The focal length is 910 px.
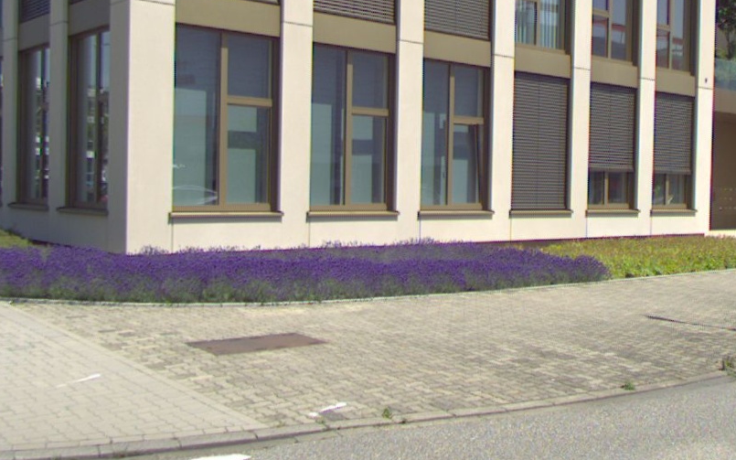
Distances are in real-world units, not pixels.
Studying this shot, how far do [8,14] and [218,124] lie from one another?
6181mm

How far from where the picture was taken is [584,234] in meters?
21.4

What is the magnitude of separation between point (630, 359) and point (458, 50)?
35.5 feet

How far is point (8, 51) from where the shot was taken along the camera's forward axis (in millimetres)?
18438

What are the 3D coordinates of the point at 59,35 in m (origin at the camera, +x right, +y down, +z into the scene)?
(-5.49, -3.36, 16.24)

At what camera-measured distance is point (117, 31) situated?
14366mm

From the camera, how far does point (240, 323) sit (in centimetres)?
984

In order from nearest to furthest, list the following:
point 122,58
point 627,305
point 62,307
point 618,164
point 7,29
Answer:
point 62,307 < point 627,305 < point 122,58 < point 7,29 < point 618,164

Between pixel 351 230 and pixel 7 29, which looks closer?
pixel 351 230

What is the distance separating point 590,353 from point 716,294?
5271 millimetres

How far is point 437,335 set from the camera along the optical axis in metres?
9.70

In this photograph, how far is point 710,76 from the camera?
80.5 ft

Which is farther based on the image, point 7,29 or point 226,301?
point 7,29

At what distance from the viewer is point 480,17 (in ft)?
62.5

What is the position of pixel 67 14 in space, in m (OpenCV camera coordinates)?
(-5.38, -3.72, 16.26)

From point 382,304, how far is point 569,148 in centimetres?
1084

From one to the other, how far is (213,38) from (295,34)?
1452mm

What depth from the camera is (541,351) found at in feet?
30.2

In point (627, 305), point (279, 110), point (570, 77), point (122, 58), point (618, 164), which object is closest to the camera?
point (627, 305)

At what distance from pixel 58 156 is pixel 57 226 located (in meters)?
1.21

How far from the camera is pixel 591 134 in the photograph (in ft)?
70.3

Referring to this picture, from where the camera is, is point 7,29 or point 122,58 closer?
point 122,58

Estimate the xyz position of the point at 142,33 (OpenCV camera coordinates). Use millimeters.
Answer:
(-3522, -2964, 14186)
